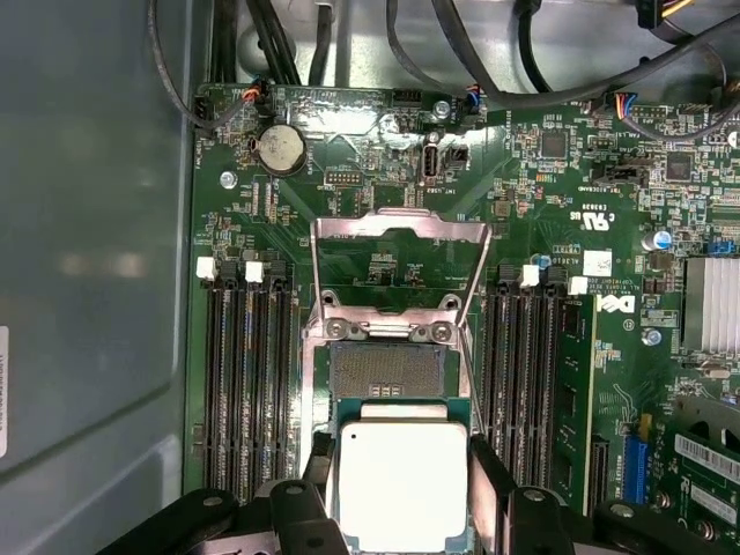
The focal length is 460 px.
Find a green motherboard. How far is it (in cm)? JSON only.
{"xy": [576, 364], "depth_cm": 18.8}
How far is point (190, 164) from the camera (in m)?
0.207
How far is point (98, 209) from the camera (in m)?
0.139
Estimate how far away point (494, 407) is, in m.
0.208
